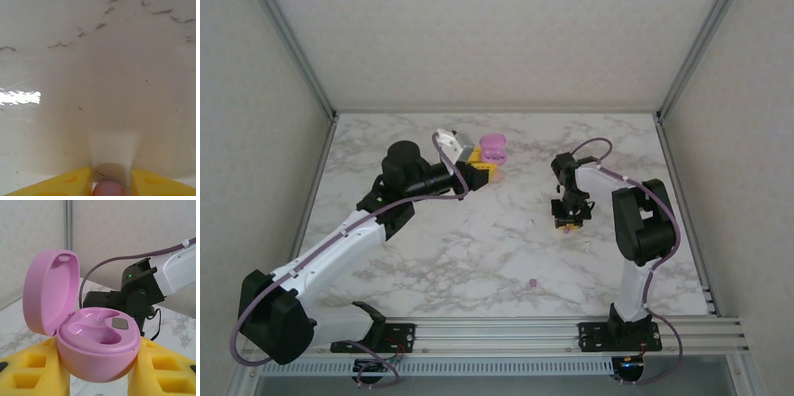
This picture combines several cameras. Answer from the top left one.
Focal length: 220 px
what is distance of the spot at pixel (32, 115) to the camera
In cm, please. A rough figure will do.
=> 8 cm
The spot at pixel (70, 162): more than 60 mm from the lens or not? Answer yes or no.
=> yes
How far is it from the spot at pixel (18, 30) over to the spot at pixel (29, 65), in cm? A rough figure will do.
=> 1 cm
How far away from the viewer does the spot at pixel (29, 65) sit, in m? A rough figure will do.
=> 0.07 m
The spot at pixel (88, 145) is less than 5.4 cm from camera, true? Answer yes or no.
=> no
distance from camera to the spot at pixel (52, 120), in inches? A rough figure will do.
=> 3 in
